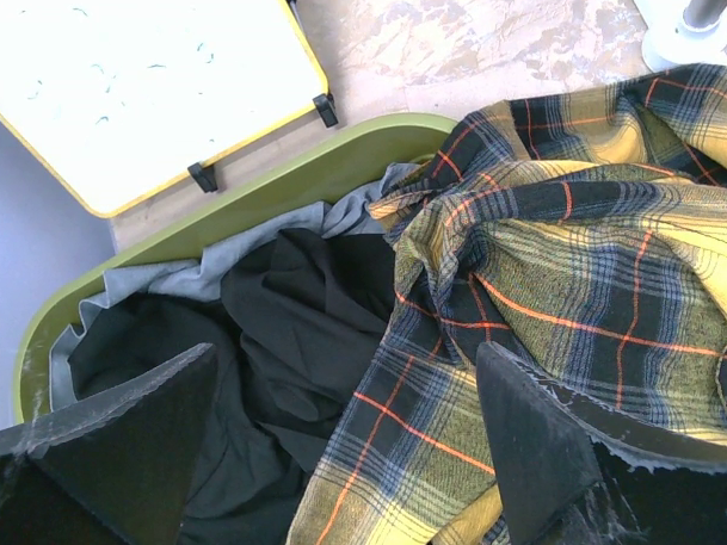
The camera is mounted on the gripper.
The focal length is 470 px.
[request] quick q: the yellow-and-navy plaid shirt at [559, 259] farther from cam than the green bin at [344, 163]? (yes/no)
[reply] No
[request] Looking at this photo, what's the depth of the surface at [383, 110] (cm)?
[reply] 45.6 cm
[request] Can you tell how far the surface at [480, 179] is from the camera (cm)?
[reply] 23.3 cm
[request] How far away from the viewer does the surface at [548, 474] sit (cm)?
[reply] 8.9 cm
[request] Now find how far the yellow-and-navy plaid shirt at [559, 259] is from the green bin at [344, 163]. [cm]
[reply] 15.7 cm
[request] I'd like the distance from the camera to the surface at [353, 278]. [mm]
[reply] 323 mm
